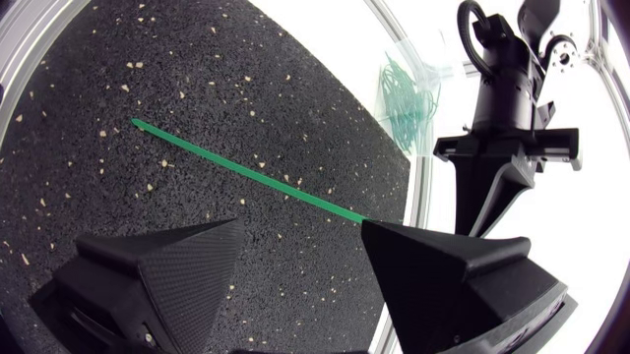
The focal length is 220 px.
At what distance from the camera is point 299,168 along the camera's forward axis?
24.1cm

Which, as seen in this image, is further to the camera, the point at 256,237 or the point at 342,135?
the point at 342,135

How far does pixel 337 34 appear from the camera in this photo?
336 millimetres

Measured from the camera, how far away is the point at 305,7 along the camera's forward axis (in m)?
0.286

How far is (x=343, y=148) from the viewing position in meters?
0.297

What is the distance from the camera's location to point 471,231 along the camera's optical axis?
12.2cm

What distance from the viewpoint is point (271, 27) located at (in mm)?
224

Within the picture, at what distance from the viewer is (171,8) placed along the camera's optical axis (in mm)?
142

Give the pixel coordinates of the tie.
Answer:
[246,172]

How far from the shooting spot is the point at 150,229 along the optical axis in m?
0.133

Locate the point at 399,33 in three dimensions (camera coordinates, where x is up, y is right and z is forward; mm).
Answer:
(371, 262, 509)

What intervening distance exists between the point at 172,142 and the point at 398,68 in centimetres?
42.3

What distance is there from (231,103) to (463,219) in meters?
0.212

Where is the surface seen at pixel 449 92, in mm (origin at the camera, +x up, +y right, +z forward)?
(110, 216, 274)

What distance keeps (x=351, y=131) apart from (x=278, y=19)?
18.8 centimetres

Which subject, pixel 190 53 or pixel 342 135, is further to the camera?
pixel 342 135

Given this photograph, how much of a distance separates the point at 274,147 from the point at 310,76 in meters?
0.109

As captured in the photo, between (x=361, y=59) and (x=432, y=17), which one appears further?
(x=432, y=17)
